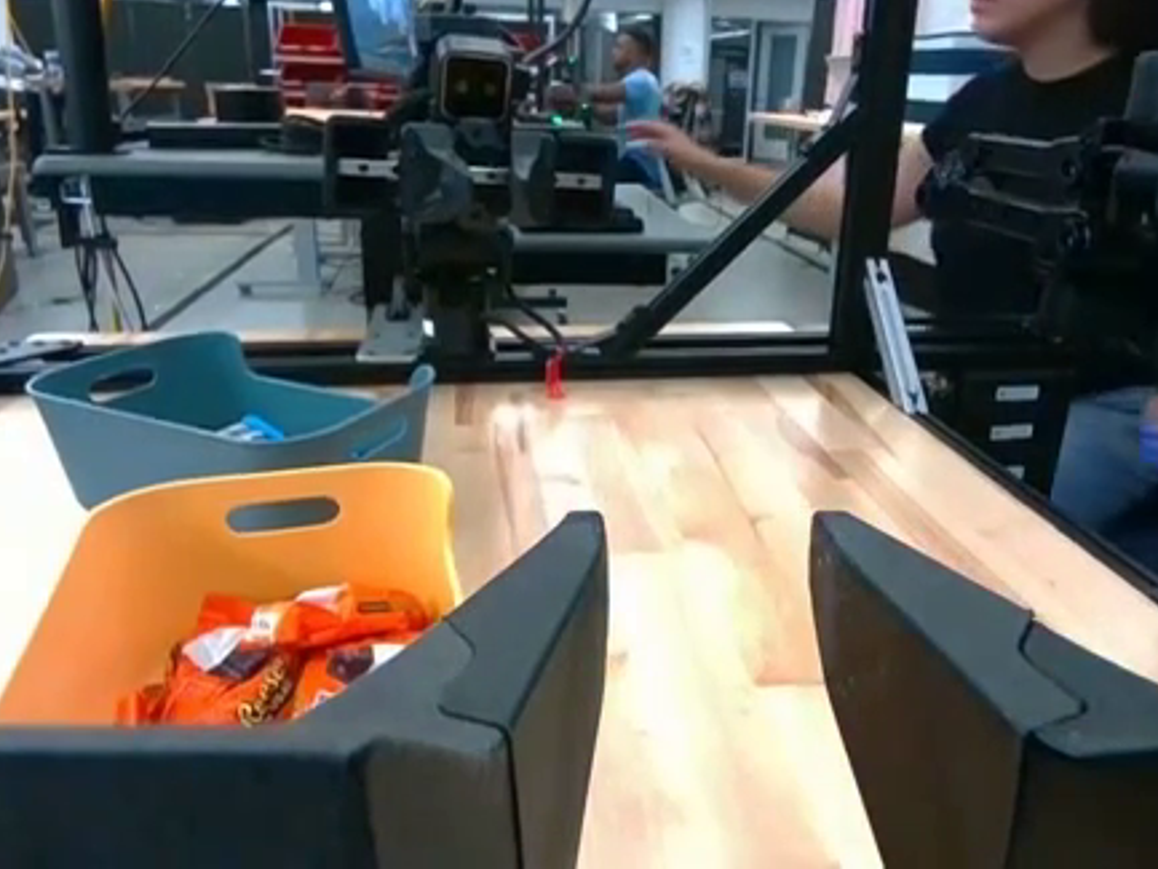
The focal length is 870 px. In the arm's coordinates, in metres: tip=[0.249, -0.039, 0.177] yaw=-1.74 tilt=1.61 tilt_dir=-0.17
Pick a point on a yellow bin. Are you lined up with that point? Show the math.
Yellow bin: pixel (164, 549)
Going straight down, the gripper lands: below the picture
Error right in the picture ≈ -0.202 m
Error up in the picture ≈ 0.228 m
Picture right, in the arm's axes = (cos(yaw), sin(yaw)) = (cos(-1.74), sin(-1.74)) = (-0.168, -0.986)
Picture up, in the arm's axes = (-sin(yaw), cos(yaw)) = (0.986, -0.168)
Move = error right × picture right + error up × picture up = -0.202 × (-0.168, -0.986) + 0.228 × (0.986, -0.168) = (0.259, 0.161) m
Target = tip + move = (0.249, -0.039) + (0.259, 0.161) = (0.508, 0.122) m
Distance to move = √(0.259² + 0.161²) = 0.305 m
Lined up (within 0.02 m)? 0.305 ≥ 0.02, so no
